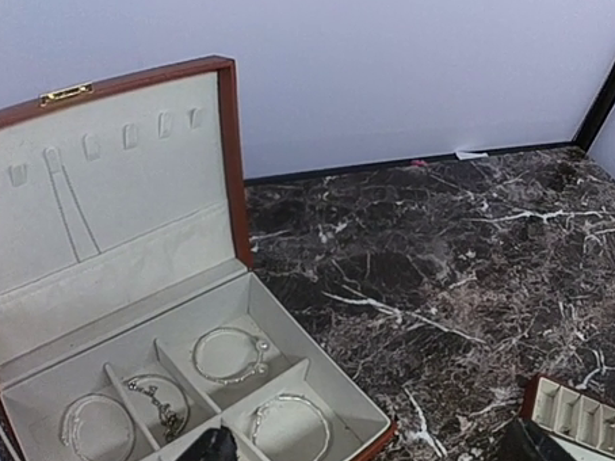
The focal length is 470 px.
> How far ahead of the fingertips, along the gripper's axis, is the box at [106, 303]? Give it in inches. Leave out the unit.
7.1
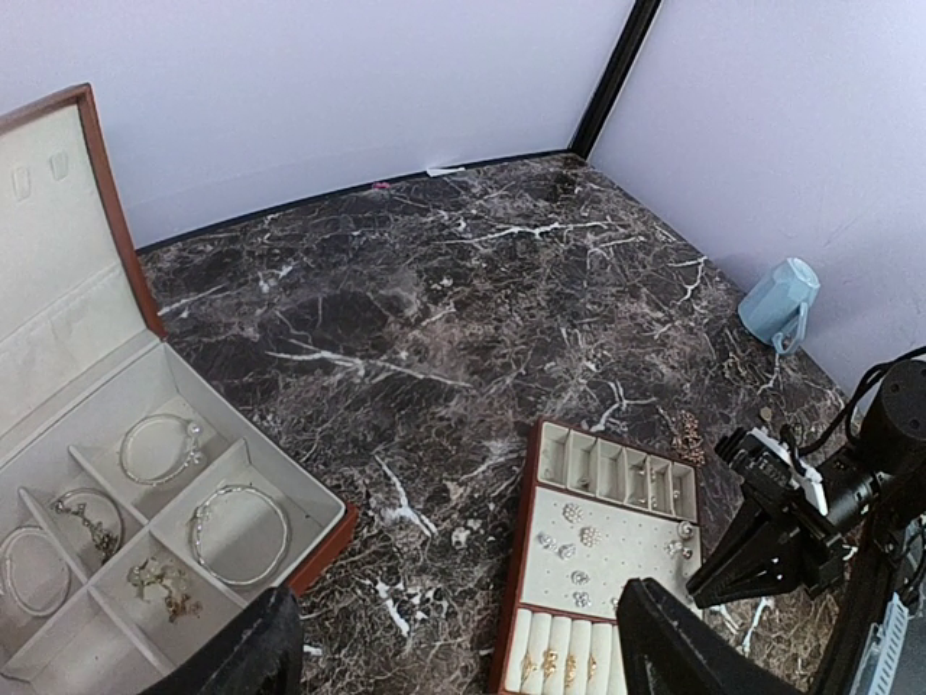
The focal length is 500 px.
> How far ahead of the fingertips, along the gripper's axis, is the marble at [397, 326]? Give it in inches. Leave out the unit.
13.6
